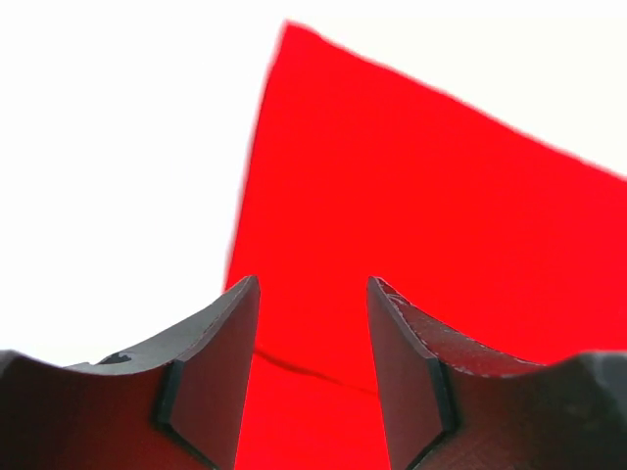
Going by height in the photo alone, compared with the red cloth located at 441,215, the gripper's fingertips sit lower.
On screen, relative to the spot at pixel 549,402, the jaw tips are higher.
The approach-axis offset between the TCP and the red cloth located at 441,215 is 0.11 m.
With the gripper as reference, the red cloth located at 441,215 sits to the right.
